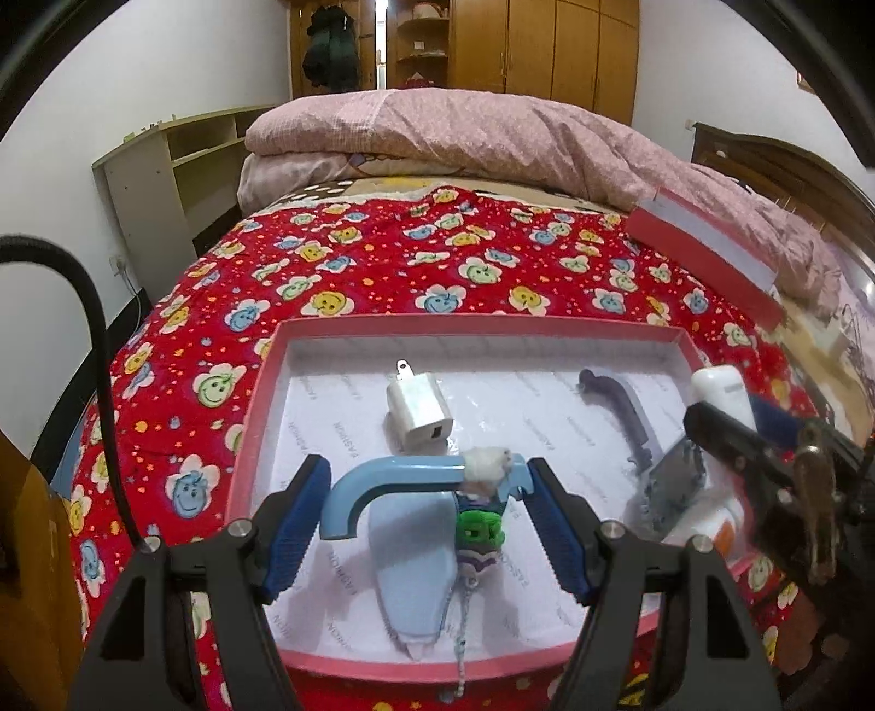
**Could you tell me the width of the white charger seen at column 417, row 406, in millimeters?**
about 27mm

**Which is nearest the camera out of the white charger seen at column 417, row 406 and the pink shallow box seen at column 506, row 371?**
the white charger

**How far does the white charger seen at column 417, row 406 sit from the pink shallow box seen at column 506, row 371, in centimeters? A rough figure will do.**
about 7cm

